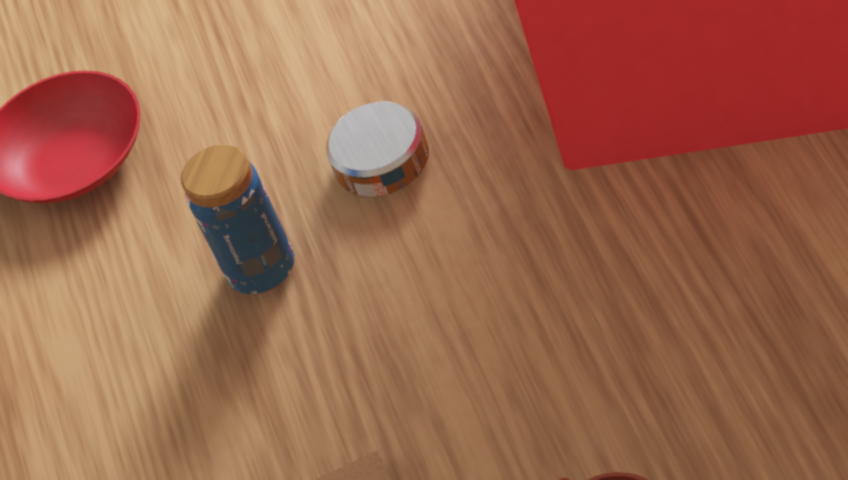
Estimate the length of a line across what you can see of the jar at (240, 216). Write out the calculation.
True size ≈ 6.0 cm
Endpoints: (204, 235), (270, 202)
Size in pixels = sqrt((270 - 204)^2 + (235 - 202)^2) = 74 px
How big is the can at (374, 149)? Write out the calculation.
True size ≈ 8.2 cm
Endpoints: (332, 167), (422, 131)
Size in pixels = sqrt((422 - 332)^2 + (167 - 131)^2) = 97 px
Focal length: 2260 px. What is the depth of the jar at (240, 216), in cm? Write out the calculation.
Distance = focal length * true size / size in pixels = 2260 * 6.0 / 74 = 183.2 cm
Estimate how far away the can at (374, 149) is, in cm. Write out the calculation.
Distance = focal length * true size / size in pixels = 2260 * 8.2 / 97 = 191.1 cm
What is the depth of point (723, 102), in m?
1.83
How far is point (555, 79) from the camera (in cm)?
181.6
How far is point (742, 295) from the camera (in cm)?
177.6
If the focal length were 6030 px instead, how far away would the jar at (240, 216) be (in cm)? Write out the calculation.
Distance = focal length * true size / size in pixels = 6030 * 6.0 / 74 = 488.9 cm
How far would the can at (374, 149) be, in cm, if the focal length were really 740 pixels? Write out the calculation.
Distance = focal length * true size / size in pixels = 740 * 8.2 / 97 = 62.6 cm
